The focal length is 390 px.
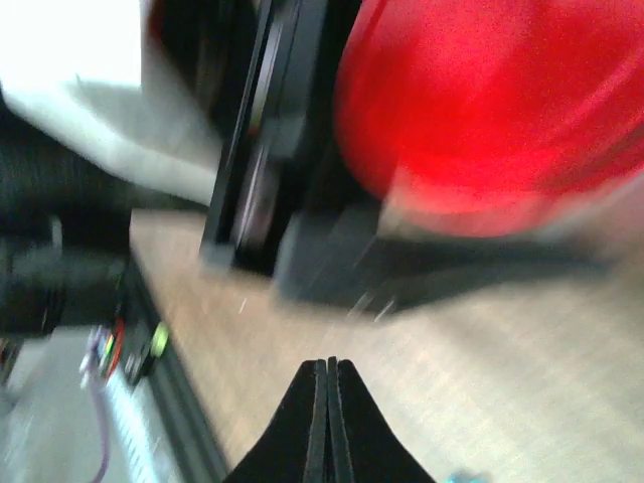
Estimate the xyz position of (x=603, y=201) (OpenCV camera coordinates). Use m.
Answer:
(0.111, -0.015, 0.152)

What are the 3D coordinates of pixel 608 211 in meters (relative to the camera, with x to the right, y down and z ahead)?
(0.111, -0.011, 0.150)

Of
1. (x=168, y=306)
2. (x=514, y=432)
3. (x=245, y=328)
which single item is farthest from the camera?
(x=168, y=306)

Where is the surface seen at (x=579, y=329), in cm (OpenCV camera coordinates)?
(10.1, 3.4, 15.1)

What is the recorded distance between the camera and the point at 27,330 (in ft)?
1.155

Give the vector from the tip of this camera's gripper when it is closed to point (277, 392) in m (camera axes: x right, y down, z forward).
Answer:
(-0.030, 0.066, 0.165)

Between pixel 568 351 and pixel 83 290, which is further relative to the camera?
pixel 83 290

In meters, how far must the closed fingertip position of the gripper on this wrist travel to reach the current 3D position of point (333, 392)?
0.015

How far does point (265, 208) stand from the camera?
11.7 centimetres

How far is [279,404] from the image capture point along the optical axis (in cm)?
6.9

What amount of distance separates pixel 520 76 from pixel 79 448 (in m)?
0.592

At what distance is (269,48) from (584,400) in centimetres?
16.8

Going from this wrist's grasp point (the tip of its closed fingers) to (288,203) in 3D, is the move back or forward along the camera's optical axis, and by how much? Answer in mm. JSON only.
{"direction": "forward", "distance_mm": 29}

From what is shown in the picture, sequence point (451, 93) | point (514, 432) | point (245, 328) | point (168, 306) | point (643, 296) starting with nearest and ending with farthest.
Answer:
1. point (451, 93)
2. point (643, 296)
3. point (514, 432)
4. point (245, 328)
5. point (168, 306)

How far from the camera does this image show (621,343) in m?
0.142

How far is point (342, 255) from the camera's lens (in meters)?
0.094

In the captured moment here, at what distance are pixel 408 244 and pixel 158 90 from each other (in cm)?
6.1

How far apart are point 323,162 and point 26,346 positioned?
863 mm

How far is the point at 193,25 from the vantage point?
0.219 ft

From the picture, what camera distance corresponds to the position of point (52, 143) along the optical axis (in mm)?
126

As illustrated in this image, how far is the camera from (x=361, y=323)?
0.222 meters

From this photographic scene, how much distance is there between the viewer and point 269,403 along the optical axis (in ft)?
0.866

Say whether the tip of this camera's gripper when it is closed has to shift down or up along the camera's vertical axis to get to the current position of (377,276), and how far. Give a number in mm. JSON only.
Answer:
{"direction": "up", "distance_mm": 26}

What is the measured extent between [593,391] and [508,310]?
0.135 feet

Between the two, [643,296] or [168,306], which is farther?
[168,306]

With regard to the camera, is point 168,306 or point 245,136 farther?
point 168,306

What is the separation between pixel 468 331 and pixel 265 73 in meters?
0.140
